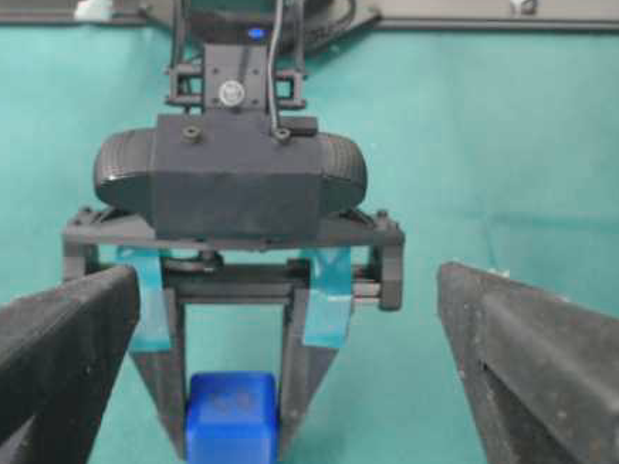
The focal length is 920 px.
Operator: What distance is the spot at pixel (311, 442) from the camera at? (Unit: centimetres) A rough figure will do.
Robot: 45 cm
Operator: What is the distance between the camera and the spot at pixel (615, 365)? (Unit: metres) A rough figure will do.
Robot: 0.10 m
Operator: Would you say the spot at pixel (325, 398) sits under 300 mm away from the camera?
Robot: No
